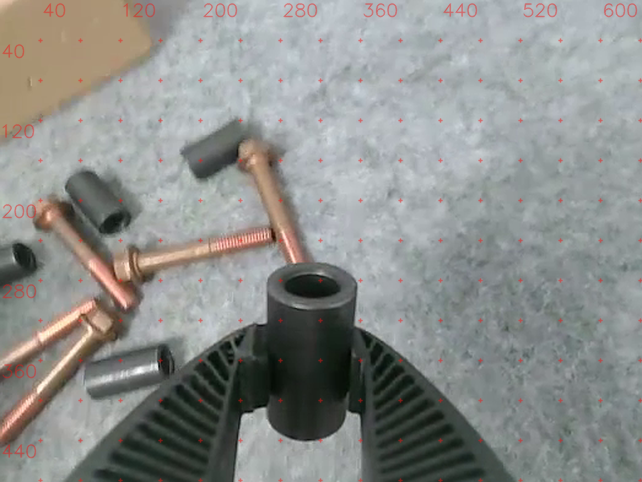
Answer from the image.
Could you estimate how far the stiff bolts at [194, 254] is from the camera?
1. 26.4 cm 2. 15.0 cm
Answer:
1
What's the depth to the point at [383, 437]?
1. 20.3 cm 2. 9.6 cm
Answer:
2
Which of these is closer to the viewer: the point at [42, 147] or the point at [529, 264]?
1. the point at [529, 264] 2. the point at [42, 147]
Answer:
1
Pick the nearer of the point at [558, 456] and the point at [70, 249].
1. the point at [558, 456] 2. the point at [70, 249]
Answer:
1
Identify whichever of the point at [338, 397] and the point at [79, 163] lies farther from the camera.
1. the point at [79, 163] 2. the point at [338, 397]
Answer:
1
